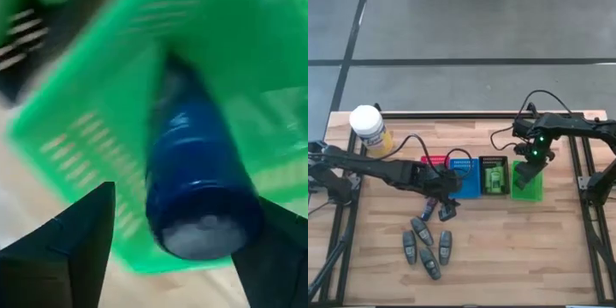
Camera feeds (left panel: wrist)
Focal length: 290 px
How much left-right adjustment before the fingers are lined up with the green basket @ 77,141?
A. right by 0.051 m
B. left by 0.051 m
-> B
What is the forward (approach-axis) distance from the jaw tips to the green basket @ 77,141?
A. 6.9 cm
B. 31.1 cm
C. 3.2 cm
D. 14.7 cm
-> A
